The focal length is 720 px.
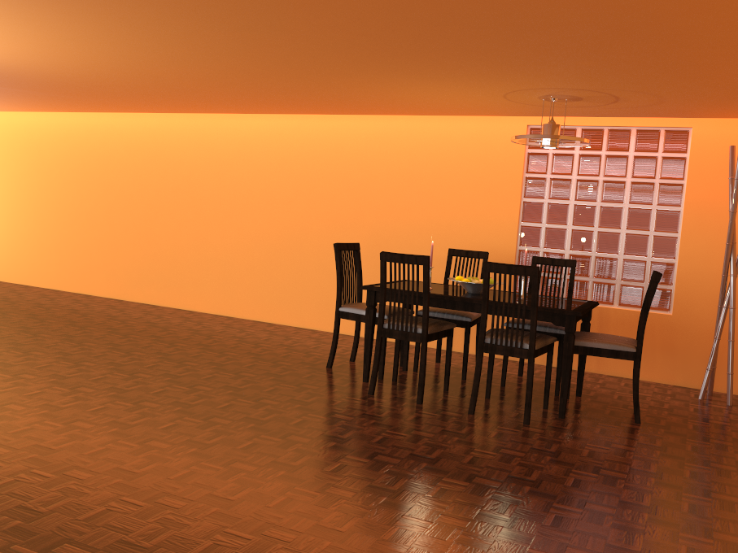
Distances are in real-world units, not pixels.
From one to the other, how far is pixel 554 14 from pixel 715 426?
2553 mm

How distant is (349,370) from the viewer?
4.58 m

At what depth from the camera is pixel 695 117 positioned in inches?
171

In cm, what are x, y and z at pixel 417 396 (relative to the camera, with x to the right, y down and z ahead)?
(26, 65, 390)

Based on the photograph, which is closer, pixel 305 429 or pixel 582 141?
pixel 305 429

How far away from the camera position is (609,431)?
12.0ft

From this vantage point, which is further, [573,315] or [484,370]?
[484,370]

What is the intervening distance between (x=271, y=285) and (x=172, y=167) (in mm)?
1483

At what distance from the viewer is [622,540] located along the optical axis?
7.80 feet

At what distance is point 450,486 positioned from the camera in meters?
2.73

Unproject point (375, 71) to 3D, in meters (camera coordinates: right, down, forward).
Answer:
(0.03, -1.03, 3.64)

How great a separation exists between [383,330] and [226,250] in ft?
9.08

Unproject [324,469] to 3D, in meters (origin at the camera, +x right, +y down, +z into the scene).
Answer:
(-0.17, 0.75, 2.80)

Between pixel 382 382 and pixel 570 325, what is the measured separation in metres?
1.18

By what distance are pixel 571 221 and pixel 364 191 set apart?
163cm

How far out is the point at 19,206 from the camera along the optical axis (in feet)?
24.3

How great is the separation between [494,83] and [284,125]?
2.70 meters

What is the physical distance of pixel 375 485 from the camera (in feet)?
8.78

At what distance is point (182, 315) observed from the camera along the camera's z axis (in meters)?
6.22

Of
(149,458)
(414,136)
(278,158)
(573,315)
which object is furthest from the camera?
(278,158)

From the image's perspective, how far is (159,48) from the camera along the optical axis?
3428 millimetres

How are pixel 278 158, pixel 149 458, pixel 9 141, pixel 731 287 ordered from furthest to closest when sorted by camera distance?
pixel 9 141
pixel 278 158
pixel 731 287
pixel 149 458
